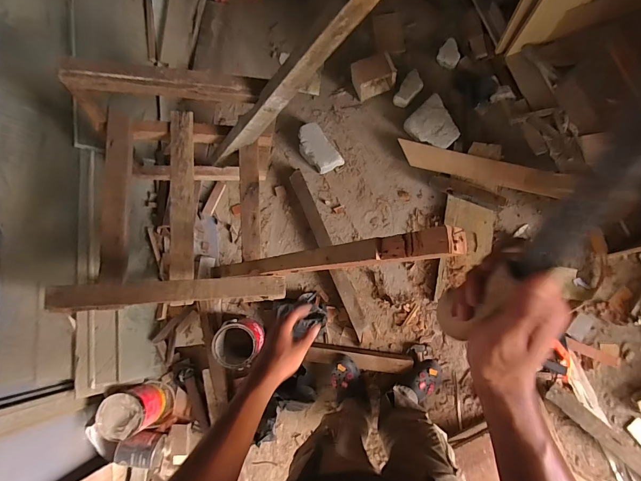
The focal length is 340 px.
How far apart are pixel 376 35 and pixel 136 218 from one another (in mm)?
1285

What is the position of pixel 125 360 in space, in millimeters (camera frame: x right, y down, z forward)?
(-690, 432, 1290)

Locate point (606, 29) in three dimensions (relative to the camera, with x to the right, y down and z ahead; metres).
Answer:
(1.076, -0.793, 1.197)

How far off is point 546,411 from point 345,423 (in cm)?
88.7

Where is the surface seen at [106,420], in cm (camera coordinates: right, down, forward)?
(-71.1, 61.0, 121.7)

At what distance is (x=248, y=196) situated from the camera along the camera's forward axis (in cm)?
106.9

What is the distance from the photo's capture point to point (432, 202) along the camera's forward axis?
1373 mm

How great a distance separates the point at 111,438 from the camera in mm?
1227

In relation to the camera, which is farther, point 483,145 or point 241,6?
point 241,6

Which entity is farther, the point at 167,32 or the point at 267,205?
the point at 167,32

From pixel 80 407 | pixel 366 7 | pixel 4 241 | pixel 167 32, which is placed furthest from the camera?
pixel 167 32

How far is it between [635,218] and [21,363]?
204.7 centimetres

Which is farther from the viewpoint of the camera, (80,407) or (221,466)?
(80,407)

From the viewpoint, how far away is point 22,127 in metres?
1.21

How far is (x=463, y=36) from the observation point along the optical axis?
146.1cm

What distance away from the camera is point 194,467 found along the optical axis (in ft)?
1.24

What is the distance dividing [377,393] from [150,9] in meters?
1.95

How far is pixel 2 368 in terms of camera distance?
1049 mm

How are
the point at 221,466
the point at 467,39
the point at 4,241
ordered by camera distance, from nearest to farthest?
the point at 221,466
the point at 4,241
the point at 467,39

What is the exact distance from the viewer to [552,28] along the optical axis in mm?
1279

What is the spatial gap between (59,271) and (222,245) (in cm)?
52.4

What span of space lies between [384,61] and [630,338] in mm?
1407

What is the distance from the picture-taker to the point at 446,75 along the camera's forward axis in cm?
139.2
